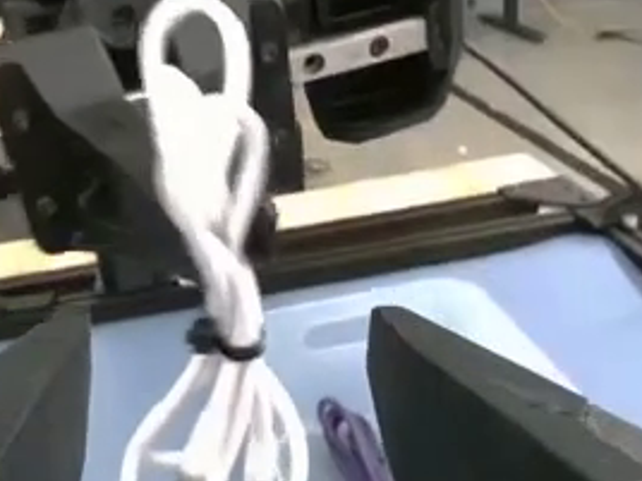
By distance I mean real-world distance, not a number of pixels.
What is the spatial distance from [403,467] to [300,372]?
356 mm

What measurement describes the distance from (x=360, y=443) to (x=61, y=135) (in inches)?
11.95

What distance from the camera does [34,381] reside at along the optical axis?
77 mm

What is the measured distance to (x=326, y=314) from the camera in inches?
17.72

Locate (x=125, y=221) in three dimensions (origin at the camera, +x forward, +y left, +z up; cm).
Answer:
(17.0, 4.4, 0.4)

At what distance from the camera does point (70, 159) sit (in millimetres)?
182

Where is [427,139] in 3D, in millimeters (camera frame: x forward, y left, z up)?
(3039, -385, 381)

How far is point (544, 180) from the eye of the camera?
2.341ft

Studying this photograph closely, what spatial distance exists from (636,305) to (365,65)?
1.248ft

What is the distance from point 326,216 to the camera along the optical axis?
2.287 ft

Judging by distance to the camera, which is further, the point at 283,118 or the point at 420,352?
the point at 283,118

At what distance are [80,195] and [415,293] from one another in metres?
0.29

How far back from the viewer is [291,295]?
0.61m

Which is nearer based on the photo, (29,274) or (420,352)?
(420,352)

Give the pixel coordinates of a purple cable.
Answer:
[370,475]

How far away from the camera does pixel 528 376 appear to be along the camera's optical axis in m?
0.09

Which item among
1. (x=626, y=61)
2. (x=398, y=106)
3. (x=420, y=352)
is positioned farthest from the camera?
(x=626, y=61)

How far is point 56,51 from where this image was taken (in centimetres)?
18.1
